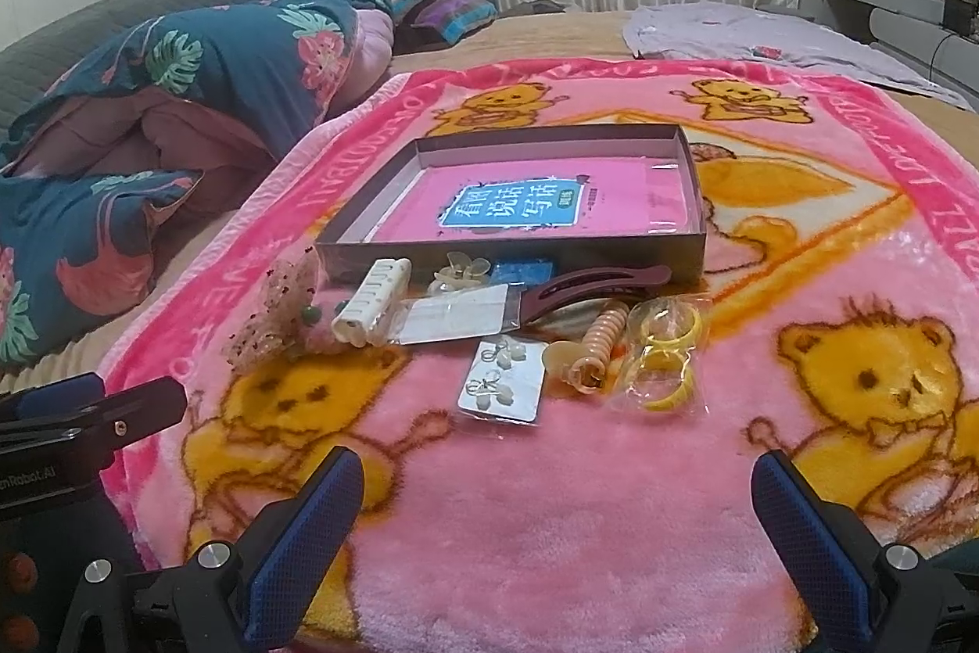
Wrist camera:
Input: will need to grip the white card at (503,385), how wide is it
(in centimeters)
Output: Approximately 4.0 centimeters.
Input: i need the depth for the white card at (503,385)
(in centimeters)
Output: Roughly 25.0 centimeters.
